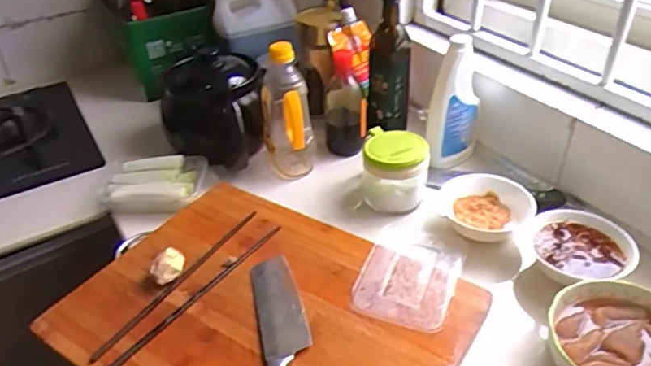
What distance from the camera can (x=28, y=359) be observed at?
1.074 metres

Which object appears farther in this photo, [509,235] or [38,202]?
[38,202]

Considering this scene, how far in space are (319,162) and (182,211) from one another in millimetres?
258

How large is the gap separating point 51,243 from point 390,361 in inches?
25.41

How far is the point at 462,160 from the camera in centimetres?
91.2

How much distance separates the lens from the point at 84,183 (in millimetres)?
949

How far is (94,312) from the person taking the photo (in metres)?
0.654

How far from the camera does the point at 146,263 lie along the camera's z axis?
2.377 ft

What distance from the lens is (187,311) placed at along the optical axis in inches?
25.61

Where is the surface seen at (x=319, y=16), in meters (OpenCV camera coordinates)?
(-0.011, -0.317, 1.027)

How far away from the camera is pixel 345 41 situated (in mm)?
968

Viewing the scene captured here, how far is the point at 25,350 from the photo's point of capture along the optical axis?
106.2cm

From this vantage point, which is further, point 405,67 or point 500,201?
point 405,67

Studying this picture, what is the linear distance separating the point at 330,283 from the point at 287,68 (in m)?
0.333

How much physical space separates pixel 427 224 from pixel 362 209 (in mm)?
236

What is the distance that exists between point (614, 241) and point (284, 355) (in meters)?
0.433

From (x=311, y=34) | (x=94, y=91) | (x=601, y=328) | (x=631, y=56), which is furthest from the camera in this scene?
(x=94, y=91)

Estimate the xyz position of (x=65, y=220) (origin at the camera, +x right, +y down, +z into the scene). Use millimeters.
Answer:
(-429, 62, 877)

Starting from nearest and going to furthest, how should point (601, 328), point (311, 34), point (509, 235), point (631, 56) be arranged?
point (601, 328) < point (509, 235) < point (631, 56) < point (311, 34)

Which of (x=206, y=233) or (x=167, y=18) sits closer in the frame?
(x=206, y=233)

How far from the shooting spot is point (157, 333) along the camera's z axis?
0.624m

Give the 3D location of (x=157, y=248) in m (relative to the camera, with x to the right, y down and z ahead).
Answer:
(-0.235, 0.091, 0.748)

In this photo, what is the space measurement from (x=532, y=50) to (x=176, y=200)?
1.985 ft
